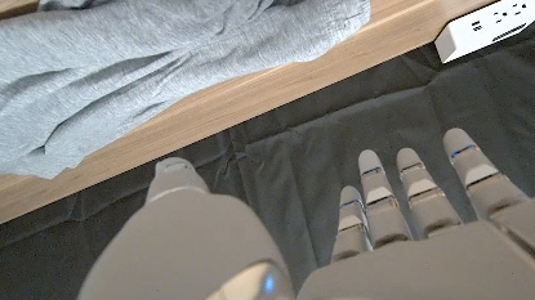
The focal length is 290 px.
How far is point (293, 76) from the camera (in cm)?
46.4
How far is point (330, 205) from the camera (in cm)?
56.4
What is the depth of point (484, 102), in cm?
53.7
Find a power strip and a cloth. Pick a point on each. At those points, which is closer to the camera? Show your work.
Power strip: pixel (491, 23), depth ≈ 47.4 cm
Cloth: pixel (179, 9), depth ≈ 17.7 cm
Comparison: 17.7 < 47.4
Closer to the camera: cloth
